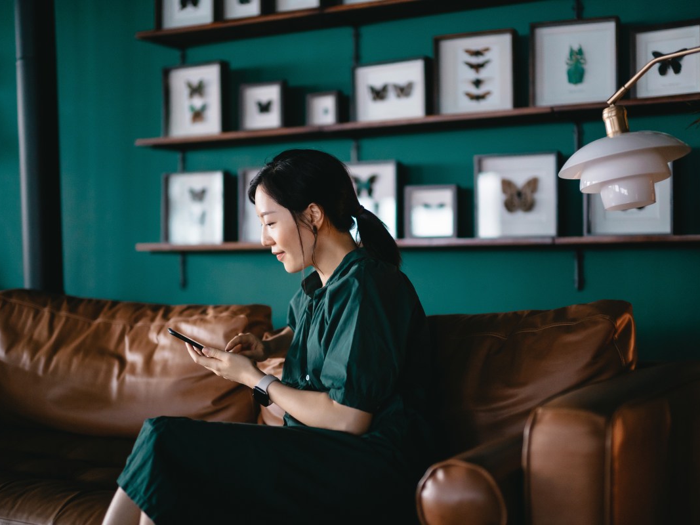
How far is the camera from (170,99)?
3068 mm

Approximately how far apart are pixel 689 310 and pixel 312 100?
1.67 meters

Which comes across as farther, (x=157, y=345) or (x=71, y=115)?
(x=71, y=115)

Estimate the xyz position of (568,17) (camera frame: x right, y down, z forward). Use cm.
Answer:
(81, -91, 248)

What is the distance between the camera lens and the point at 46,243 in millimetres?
3004

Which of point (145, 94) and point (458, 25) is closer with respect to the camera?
point (458, 25)

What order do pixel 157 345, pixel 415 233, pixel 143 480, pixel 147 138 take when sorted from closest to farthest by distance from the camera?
1. pixel 143 480
2. pixel 157 345
3. pixel 415 233
4. pixel 147 138

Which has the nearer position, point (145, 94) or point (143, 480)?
point (143, 480)

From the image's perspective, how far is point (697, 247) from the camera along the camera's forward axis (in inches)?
91.6

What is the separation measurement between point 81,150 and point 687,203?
2781 mm

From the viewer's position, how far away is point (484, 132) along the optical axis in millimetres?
2621

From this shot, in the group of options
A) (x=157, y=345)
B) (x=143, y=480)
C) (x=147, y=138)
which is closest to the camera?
(x=143, y=480)

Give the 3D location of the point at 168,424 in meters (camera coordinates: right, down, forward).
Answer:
(-0.34, 0.30, 1.27)

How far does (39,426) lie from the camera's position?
2.25 m

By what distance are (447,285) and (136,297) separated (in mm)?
1558

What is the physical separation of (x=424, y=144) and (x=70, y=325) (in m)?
1.50

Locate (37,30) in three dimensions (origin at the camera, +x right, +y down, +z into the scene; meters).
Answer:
(-1.39, -1.03, 2.99)

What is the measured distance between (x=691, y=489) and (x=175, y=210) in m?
2.37

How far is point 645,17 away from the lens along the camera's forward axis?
7.81 feet

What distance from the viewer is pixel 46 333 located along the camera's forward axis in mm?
2343

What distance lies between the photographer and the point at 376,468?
4.44 feet

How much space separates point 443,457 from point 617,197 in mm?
761

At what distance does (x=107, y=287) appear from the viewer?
11.0 ft
